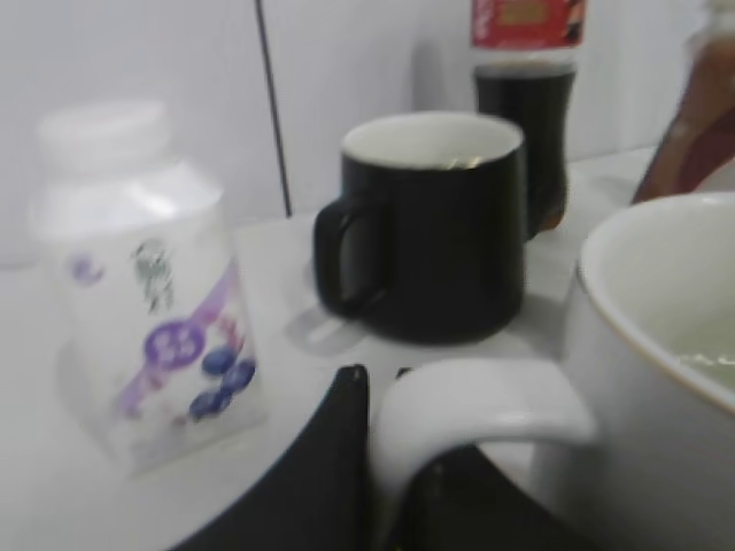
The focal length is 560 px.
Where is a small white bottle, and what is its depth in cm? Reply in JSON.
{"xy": [129, 223], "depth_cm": 16.3}
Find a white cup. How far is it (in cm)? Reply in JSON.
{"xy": [632, 429], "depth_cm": 7.2}
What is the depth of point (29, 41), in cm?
28.8
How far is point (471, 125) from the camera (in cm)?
27.1
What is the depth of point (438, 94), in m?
0.392
